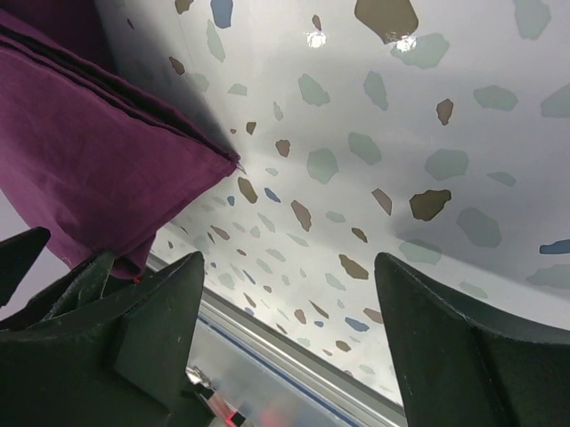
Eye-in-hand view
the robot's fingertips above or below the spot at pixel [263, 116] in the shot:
Below.
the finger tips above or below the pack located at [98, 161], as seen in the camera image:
Below.
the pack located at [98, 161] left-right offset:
Left by 10.9 cm.
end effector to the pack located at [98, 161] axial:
6.9 cm.
